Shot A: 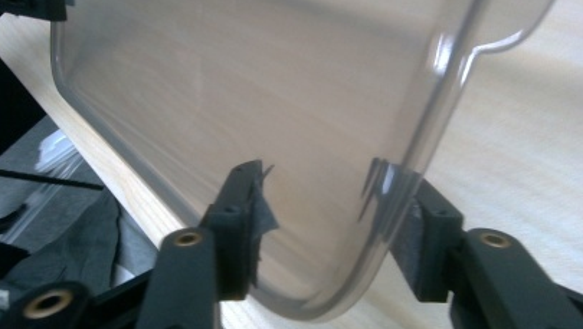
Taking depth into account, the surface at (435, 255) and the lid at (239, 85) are 16.6 centimeters apart.
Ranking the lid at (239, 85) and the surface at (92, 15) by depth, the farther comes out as the surface at (92, 15).
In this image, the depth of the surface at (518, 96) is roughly 14.8 centimeters.
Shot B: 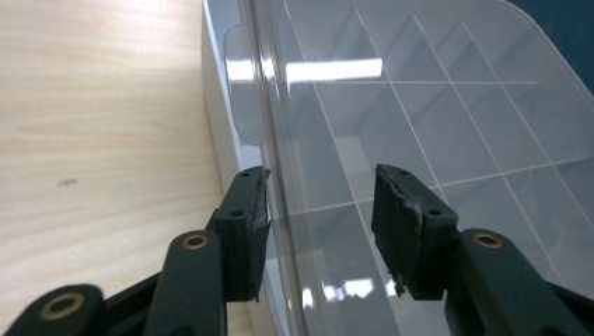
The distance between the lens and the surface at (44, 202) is 16.3 centimeters.
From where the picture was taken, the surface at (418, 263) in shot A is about 7.5 centimeters away.
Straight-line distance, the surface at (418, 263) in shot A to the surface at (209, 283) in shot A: 4.9 centimeters.
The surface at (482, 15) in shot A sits 17.0 centimeters from the camera.
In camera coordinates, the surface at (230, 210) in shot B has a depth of 7.6 centimeters.
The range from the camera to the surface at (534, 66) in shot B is 27.0 centimeters.
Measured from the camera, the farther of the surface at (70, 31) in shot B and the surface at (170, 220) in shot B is the surface at (70, 31) in shot B.
